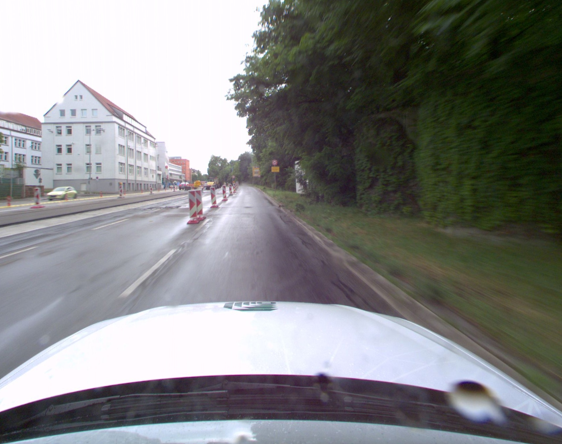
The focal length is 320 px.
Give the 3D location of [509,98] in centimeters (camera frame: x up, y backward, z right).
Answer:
(270, -729, 493)

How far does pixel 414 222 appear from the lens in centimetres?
1037

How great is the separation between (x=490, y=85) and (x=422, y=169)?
9.58ft

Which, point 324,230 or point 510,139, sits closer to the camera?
point 510,139

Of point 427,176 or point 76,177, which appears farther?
point 76,177

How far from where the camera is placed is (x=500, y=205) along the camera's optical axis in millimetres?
7776

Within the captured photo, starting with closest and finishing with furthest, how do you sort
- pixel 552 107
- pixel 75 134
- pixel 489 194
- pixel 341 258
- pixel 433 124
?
pixel 341 258, pixel 552 107, pixel 489 194, pixel 433 124, pixel 75 134

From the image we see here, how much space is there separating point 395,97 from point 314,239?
5.31 m

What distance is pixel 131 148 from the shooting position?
225 ft

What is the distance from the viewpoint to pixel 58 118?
56919 mm

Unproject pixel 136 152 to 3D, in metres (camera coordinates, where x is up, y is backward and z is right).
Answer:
(16.48, -72.17, -34.91)

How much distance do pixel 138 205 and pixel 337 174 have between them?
1392 cm

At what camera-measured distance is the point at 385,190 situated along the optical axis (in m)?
12.5

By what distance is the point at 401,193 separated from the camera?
1213 centimetres

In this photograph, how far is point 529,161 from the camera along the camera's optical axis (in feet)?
23.9

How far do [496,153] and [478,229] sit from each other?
1848mm

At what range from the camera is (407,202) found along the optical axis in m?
12.0

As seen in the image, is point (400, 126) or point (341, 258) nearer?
point (341, 258)

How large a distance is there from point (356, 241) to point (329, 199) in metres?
11.8

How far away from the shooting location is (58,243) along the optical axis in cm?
797

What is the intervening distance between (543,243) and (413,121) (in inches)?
231

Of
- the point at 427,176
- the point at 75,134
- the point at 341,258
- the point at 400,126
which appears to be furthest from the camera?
the point at 75,134

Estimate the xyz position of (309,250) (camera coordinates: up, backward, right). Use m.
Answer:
(-0.59, -7.29, 0.58)
